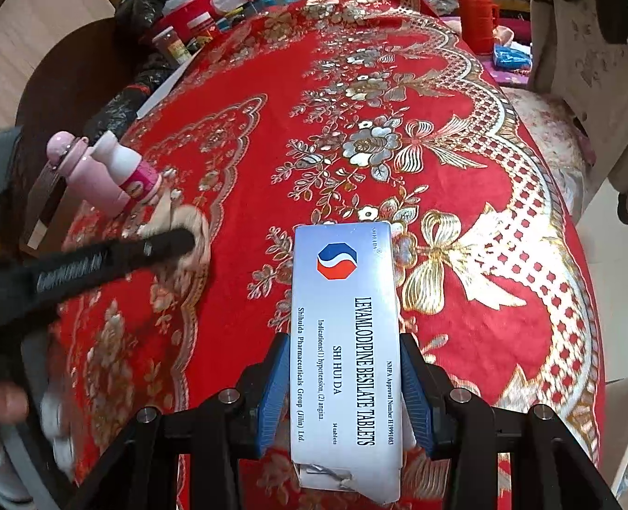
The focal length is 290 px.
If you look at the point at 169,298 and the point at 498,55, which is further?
the point at 498,55

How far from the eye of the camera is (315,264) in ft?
0.424

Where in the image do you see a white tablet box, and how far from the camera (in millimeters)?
(345, 292), 119 millimeters

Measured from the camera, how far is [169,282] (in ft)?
0.566

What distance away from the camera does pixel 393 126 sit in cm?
22.6

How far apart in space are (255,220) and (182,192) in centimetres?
13.7

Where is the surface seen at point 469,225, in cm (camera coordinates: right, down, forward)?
(9.6, -2.0, 15.9)

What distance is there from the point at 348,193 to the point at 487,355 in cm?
14.4

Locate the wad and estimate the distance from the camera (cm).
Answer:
(202, 230), 19.2 cm

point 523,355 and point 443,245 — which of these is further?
point 443,245

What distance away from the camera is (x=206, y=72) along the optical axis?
592 millimetres

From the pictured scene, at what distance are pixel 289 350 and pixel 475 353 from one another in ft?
0.308

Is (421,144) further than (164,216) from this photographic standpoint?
Yes

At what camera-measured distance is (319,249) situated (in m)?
0.132

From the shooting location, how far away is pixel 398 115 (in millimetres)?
231

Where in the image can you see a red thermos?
(475, 19)

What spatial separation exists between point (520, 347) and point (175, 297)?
253 millimetres

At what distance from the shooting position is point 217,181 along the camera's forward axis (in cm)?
28.1

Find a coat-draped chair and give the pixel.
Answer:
(614,79)

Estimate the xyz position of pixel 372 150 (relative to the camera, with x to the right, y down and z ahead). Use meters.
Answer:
(0.046, -0.086, 0.219)

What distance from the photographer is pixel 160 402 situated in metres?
0.182
